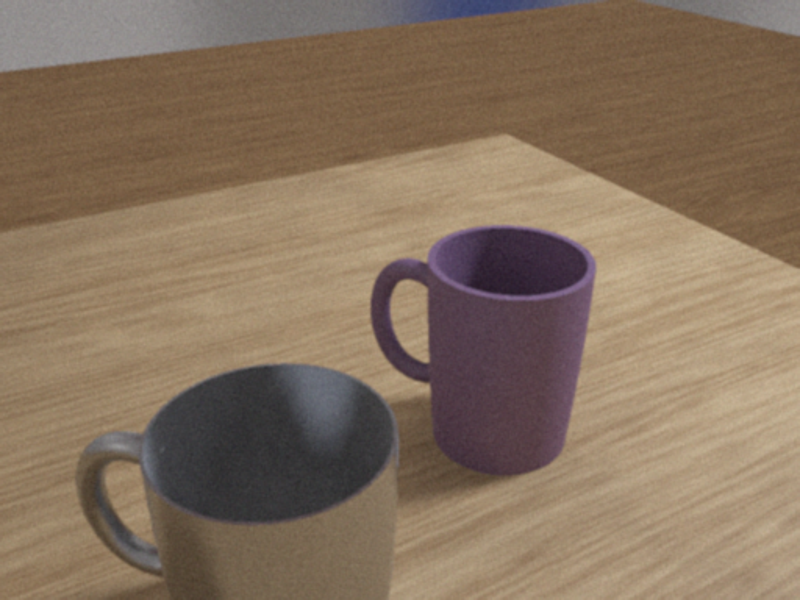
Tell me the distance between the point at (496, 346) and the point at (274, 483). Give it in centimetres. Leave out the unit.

10.2

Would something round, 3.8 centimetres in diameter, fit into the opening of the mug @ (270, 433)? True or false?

true

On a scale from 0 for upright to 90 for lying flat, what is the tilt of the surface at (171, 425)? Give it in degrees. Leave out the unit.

0

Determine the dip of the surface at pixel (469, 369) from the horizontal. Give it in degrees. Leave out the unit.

88

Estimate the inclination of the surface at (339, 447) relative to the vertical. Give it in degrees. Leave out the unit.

2

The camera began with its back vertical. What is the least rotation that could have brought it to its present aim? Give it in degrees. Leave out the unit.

29

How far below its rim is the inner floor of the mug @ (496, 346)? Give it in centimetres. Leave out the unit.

8.6

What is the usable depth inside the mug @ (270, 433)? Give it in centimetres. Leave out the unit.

8.2

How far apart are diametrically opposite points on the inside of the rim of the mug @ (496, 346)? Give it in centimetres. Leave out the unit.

6.4

